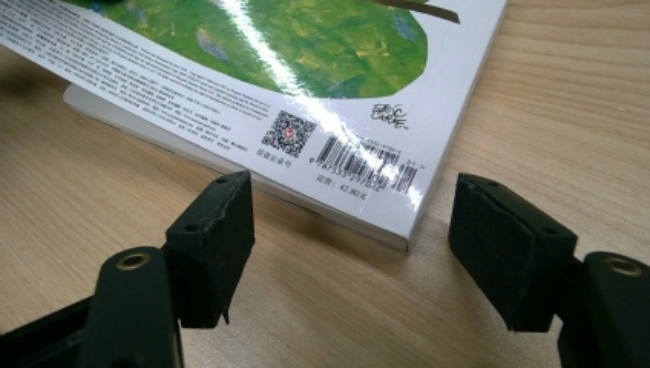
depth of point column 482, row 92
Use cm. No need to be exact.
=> 13 cm.
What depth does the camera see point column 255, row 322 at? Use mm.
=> 107 mm.
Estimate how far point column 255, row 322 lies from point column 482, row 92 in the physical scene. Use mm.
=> 121 mm.
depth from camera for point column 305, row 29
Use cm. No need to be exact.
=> 13 cm.
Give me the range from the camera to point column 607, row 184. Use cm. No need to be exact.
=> 11 cm.
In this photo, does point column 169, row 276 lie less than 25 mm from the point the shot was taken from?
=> No.
